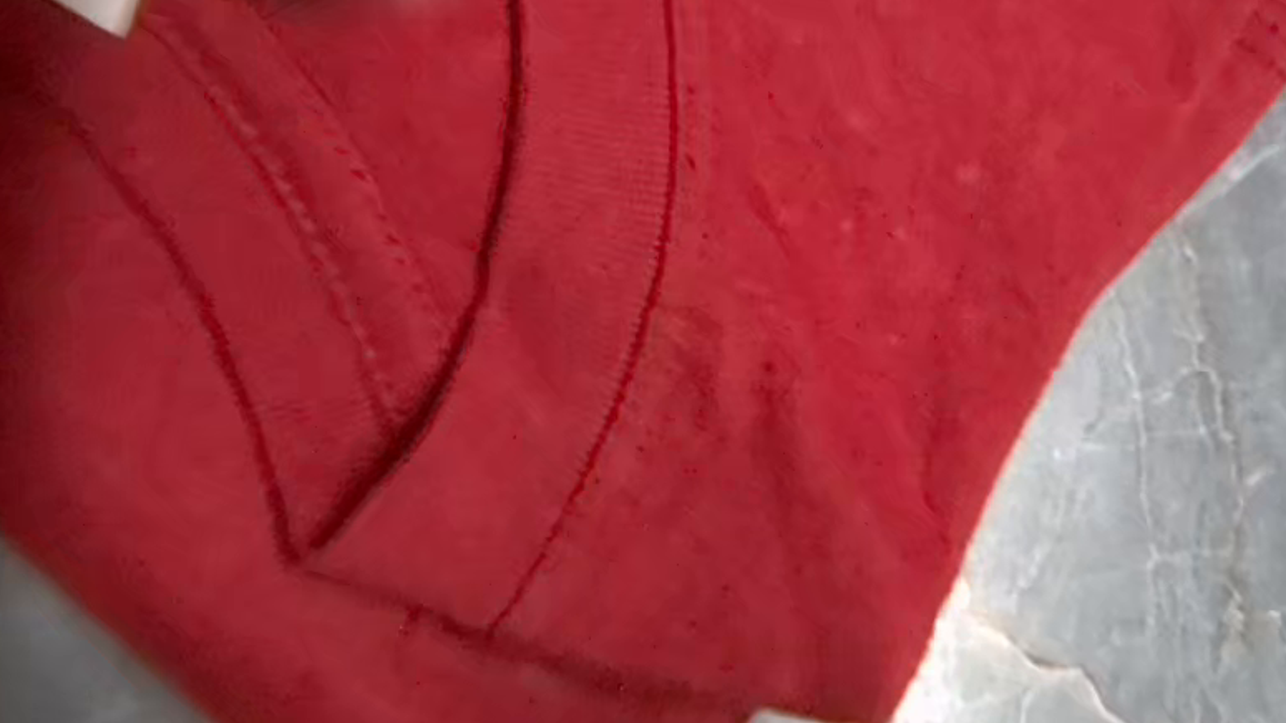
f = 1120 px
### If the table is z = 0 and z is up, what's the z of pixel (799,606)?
1.7 centimeters.

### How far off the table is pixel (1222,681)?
0.0 centimeters.

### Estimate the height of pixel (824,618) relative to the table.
1.7 centimeters.

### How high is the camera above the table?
14.9 centimeters.

